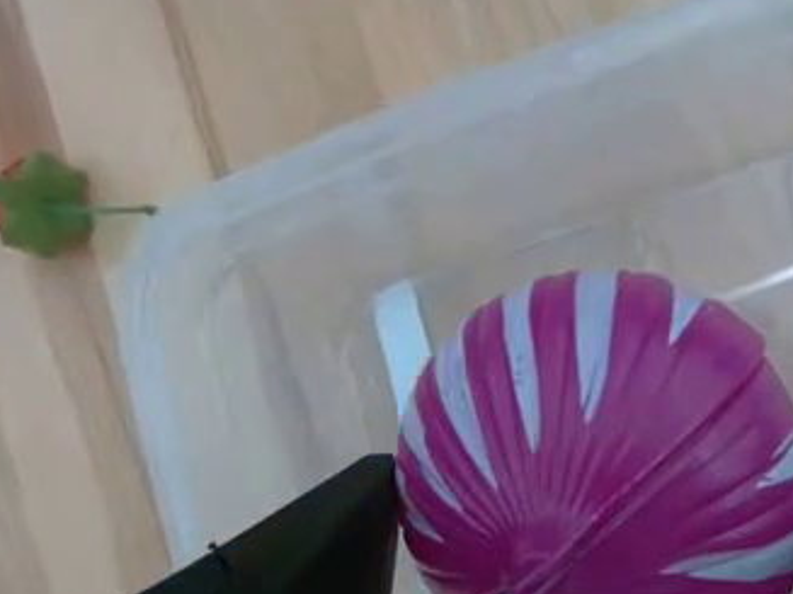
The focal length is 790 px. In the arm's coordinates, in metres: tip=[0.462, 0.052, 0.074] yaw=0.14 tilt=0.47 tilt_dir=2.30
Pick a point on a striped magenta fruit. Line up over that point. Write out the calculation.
Striped magenta fruit: pixel (607, 478)
Going straight down, the gripper lands at: (592, 485)
Gap right in the picture ≈ 0.006 m
Gap up in the picture ≈ 0.004 m
Picture right, in the arm's axes = (cos(yaw), sin(yaw)) = (cos(0.14), sin(0.14)) = (0.990, 0.140)
Picture up, in the arm's axes = (-sin(yaw), cos(yaw)) = (-0.140, 0.990)
Move = gap right × picture right + gap up × picture up = 0.006 × (0.990, 0.140) + 0.004 × (-0.140, 0.990) = (0.005, 0.005) m
Target = tip + move = (0.462, 0.052) + (0.005, 0.005) = (0.467, 0.057) m
Distance to move = √(0.005² + 0.005²) = 0.007 m
Lined up already (within 0.02 m)? 0.007 < 0.02, so yes
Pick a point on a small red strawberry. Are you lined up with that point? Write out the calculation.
Small red strawberry: pixel (42, 214)
Going straight down, the gripper lands at: (592, 485)
Gap right in the picture ≈ -0.156 m
Gap up in the picture ≈ 0.057 m
Picture right, in the arm's axes = (cos(yaw), sin(yaw)) = (cos(0.14), sin(0.14)) = (0.990, 0.140)
Picture up, in the arm's axes = (-sin(yaw), cos(yaw)) = (-0.140, 0.990)
Move = gap right × picture right + gap up × picture up = -0.156 × (0.990, 0.140) + 0.057 × (-0.140, 0.990) = (-0.162, 0.035) m
Target = tip + move = (0.462, 0.052) + (-0.162, 0.035) = (0.300, 0.087) m
Distance to move = √((-0.162)² + 0.035²) = 0.166 m
Lined up (within 0.02 m)? 0.166 ≥ 0.02, so no
